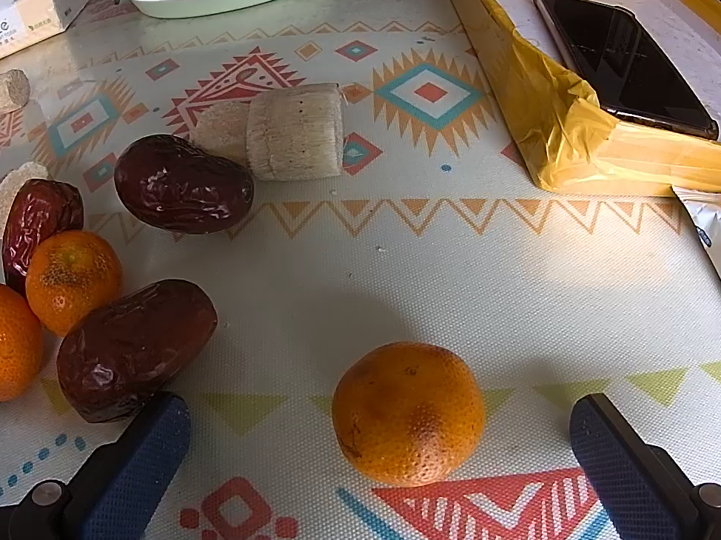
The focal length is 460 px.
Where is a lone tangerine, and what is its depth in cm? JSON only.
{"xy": [408, 411], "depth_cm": 8.6}
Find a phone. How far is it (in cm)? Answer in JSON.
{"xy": [625, 62], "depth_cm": 20.9}
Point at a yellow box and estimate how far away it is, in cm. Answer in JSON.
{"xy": [565, 110], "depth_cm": 13.3}
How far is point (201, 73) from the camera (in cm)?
22.1
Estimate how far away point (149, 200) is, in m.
0.133
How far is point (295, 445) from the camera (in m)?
0.111
